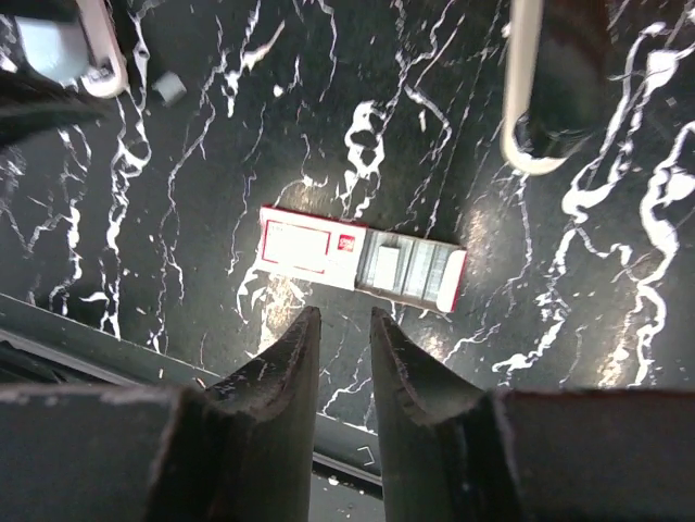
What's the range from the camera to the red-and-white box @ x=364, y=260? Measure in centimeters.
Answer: around 25.8 cm
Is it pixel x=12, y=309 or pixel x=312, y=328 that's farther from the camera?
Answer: pixel x=12, y=309
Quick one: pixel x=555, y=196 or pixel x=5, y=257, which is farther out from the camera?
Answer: pixel x=5, y=257
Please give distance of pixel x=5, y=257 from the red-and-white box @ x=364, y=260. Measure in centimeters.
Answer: around 28.2 cm
